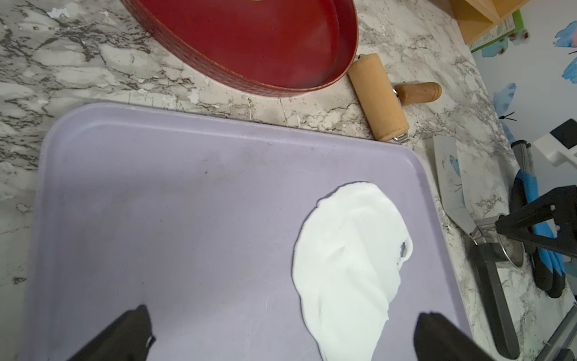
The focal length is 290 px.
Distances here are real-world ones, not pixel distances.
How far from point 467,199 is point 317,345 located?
1.122 feet

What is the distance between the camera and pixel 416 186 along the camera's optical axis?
37.0cm

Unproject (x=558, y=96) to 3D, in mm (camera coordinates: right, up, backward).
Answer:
(568, 167, -610)

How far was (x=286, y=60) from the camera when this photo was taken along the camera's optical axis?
0.299m

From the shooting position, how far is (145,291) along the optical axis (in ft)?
0.572

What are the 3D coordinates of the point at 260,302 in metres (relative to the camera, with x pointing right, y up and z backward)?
(-0.021, -0.083, -0.213)

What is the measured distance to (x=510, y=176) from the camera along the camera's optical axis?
1.874 feet

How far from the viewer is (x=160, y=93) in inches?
8.45

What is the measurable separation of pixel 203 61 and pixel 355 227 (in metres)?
0.198

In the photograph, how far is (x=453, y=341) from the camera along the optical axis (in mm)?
81

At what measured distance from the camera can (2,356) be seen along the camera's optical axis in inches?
5.35

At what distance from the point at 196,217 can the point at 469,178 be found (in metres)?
0.444

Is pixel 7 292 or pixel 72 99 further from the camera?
pixel 72 99

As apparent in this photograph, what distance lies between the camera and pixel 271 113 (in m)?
0.273

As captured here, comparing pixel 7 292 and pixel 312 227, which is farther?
pixel 312 227

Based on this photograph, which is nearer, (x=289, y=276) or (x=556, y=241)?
(x=289, y=276)

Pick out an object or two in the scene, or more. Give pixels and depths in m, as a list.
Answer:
- dough (351, 278): 0.266 m

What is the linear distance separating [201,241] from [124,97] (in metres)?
0.111
